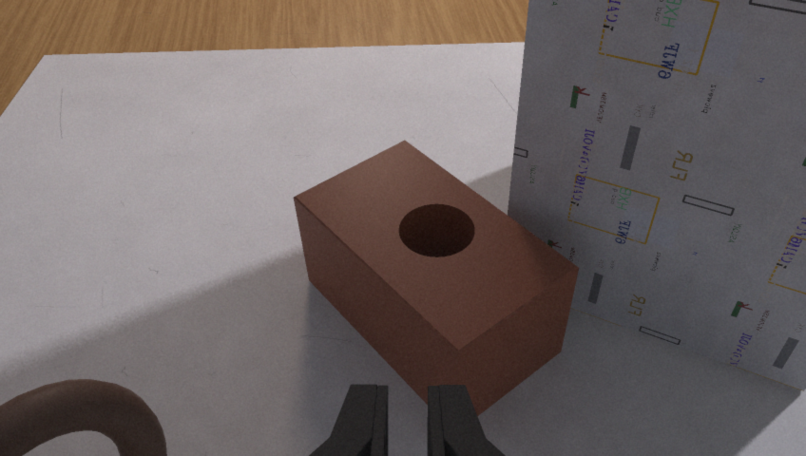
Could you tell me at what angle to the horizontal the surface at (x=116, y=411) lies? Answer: roughly 80 degrees
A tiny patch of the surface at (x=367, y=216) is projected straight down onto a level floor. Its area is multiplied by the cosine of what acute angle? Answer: roughly 0 degrees
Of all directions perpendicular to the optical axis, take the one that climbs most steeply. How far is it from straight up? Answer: roughly 44 degrees
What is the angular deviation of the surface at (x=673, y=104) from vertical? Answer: roughly 0 degrees
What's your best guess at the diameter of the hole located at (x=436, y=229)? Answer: roughly 0.9 inches
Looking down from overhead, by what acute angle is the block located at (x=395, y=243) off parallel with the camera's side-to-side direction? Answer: roughly 51 degrees
